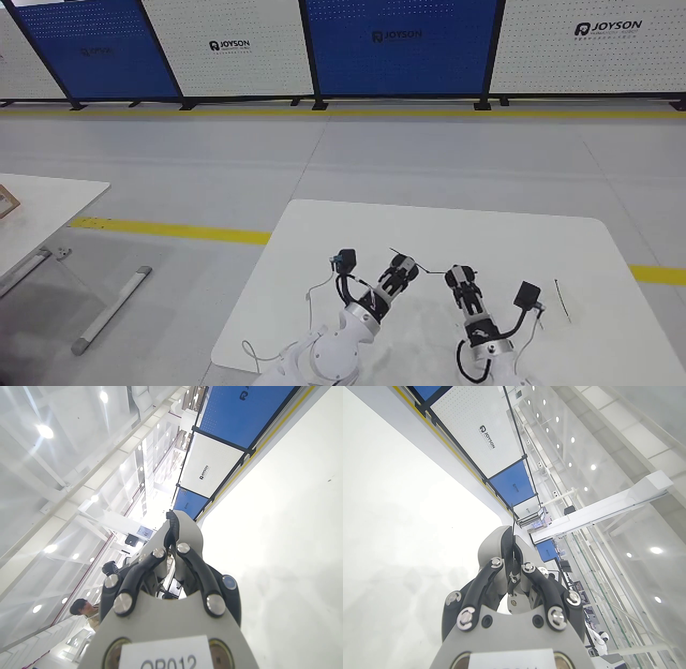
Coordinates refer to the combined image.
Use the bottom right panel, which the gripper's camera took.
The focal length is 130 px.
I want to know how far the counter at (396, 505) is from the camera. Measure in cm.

21.7

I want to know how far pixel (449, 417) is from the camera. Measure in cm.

159.8

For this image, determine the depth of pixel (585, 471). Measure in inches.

178.6

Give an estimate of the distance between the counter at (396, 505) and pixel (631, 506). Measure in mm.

4462

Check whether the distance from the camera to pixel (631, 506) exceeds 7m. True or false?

False

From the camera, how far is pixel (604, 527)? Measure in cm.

477.5

